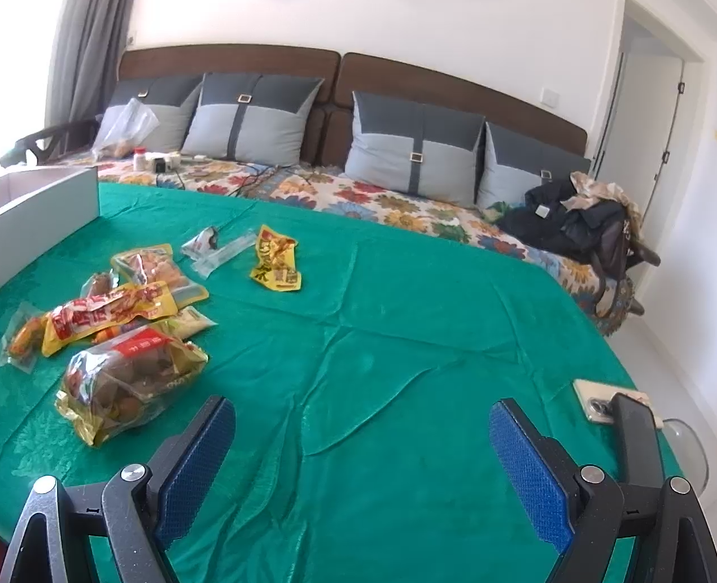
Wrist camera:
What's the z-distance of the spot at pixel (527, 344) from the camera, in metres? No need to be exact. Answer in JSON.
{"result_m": 0.44}

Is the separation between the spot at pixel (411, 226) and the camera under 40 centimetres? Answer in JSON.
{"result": false}

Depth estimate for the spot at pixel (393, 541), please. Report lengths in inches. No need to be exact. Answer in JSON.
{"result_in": 8}

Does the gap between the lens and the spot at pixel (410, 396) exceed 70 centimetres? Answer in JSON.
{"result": false}

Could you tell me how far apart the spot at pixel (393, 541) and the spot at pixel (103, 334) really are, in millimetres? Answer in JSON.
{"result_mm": 314}

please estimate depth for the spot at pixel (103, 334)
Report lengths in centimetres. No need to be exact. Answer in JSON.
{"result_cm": 27}

